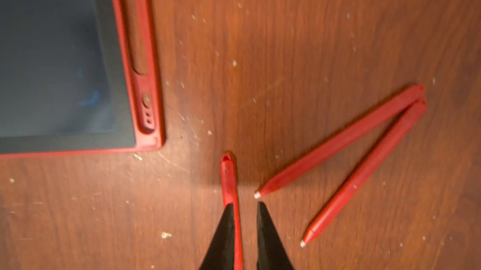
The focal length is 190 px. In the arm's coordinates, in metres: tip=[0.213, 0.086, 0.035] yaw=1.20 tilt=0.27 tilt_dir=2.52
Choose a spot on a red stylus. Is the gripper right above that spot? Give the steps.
Red stylus: pixel (229, 180)
Where the gripper would land: (246, 184)
Error right in the picture ≈ -0.010 m
Error up in the picture ≈ 0.005 m
Picture right, in the arm's axes = (cos(yaw), sin(yaw)) = (cos(1.20), sin(1.20)) = (0.362, 0.932)
Picture up, in the arm's axes = (-sin(yaw), cos(yaw)) = (-0.932, 0.362)
Move = error right × picture right + error up × picture up = -0.010 × (0.362, 0.932) + 0.005 × (-0.932, 0.362) = (-0.008, -0.008) m
Target = tip + move = (0.213, 0.086) + (-0.008, -0.008) = (0.205, 0.078) m
Distance to move = √((-0.008)² + (-0.008)²) = 0.011 m
Lined up (within 0.02 m)? 0.011 < 0.02, so yes
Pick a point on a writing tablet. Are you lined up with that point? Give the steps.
Writing tablet: pixel (44, 43)
Where the gripper would land: (246, 184)
Error right in the picture ≈ -0.105 m
Error up in the picture ≈ 0.078 m
Picture right, in the arm's axes = (cos(yaw), sin(yaw)) = (cos(1.20), sin(1.20)) = (0.362, 0.932)
Picture up, in the arm's axes = (-sin(yaw), cos(yaw)) = (-0.932, 0.362)
Move = error right × picture right + error up × picture up = -0.105 × (0.362, 0.932) + 0.078 × (-0.932, 0.362) = (-0.111, -0.070) m
Target = tip + move = (0.213, 0.086) + (-0.111, -0.070) = (0.102, 0.016) m
Distance to move = √((-0.111)² + (-0.070)²) = 0.131 m
Lined up (within 0.02 m)? 0.131 ≥ 0.02, so no
